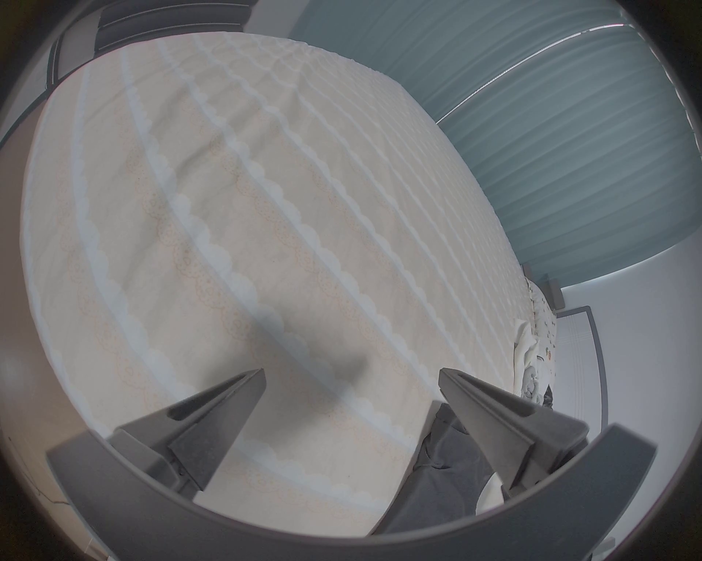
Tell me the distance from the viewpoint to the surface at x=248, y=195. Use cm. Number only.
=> 14
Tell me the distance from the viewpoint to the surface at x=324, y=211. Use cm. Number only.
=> 19
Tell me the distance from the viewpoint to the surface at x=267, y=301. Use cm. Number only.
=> 13
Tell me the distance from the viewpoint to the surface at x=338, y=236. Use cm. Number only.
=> 19
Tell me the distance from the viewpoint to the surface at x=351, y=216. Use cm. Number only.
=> 21
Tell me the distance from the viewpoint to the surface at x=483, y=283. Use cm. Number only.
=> 41
